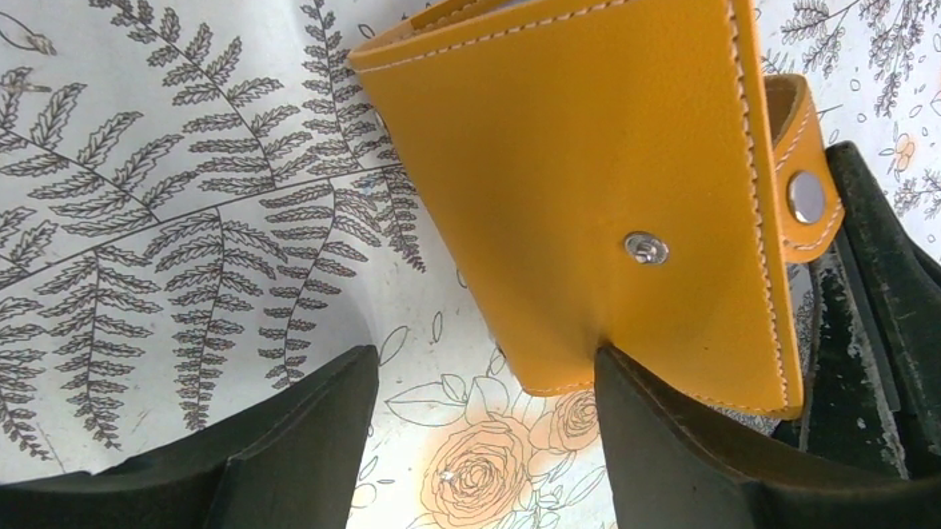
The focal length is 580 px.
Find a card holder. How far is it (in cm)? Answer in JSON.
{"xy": [607, 150], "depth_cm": 10.3}
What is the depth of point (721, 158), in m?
0.093
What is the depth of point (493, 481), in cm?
18.7
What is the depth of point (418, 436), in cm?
16.7
